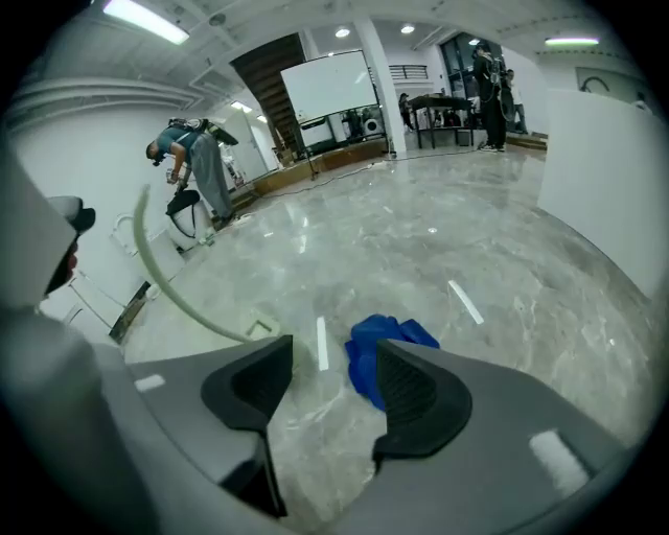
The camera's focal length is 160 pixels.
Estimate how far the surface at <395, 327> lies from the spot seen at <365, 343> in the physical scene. 67 millimeters
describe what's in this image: A fisheye view past a gripper's two black-tipped jaws shows a crumpled blue item on a shiny grey floor, with a person bending over on the left and more people and a whiteboard in the back.
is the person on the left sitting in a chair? No, they're standing and bending over.
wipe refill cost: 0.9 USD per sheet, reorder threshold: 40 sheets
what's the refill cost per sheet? The refill cost is 0.9 USD per sheet.
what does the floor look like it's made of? polished marble or stone tile
